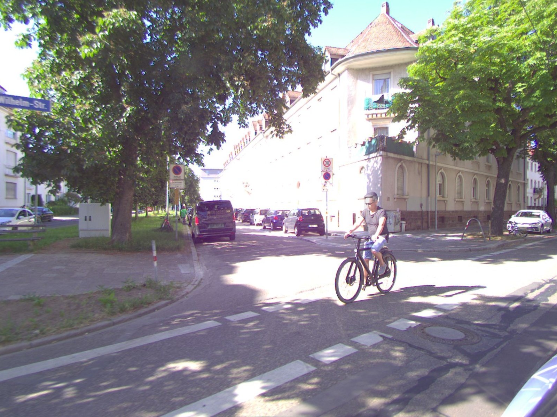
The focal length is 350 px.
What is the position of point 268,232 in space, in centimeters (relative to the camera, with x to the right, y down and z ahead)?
(-65, 140, 2121)

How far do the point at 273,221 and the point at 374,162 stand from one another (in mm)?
8090

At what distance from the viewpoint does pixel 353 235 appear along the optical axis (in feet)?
20.1

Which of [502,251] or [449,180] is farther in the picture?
[449,180]

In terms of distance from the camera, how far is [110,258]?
377 inches

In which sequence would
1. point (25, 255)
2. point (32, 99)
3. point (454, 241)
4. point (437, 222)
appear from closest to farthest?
point (32, 99) → point (25, 255) → point (454, 241) → point (437, 222)

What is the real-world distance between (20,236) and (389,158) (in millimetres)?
16917

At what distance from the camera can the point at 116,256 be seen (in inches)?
391

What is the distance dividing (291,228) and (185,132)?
1101 cm

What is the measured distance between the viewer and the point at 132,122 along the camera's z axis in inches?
429

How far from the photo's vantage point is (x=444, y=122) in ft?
46.0

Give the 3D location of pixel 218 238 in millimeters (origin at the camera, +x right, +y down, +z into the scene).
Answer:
(-2852, 1391, 16270)

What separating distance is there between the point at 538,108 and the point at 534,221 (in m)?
10.5

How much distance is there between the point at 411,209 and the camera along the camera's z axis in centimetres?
2007

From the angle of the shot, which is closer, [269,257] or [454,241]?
[269,257]

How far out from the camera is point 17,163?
10.4m

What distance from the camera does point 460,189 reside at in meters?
25.2

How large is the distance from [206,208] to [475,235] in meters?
12.9

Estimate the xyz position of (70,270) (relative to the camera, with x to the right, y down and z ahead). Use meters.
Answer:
(-4.79, 1.38, 7.81)

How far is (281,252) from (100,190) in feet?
20.7

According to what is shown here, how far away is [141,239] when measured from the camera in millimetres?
11623

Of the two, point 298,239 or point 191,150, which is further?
point 298,239

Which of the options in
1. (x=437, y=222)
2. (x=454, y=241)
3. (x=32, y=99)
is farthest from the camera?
(x=437, y=222)
